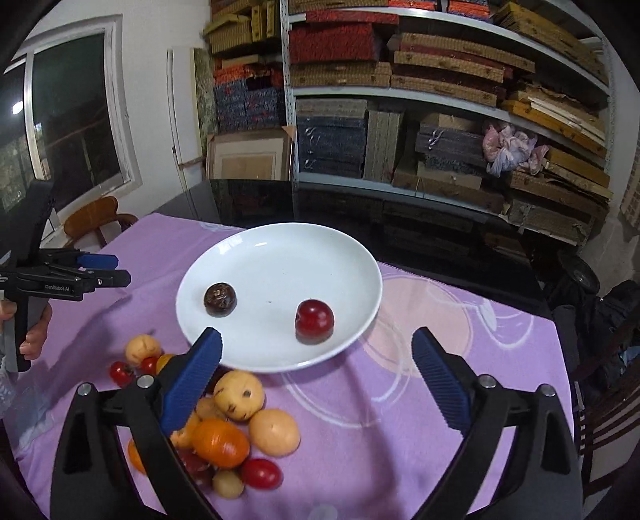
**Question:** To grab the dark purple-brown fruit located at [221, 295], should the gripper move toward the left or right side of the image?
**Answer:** Left

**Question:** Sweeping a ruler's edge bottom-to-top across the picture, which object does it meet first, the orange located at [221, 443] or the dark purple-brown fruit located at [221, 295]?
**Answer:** The orange

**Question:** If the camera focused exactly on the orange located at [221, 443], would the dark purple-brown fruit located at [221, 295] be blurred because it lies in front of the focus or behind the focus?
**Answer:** Behind the focus

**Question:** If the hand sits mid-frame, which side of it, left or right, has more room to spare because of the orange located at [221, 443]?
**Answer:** Right

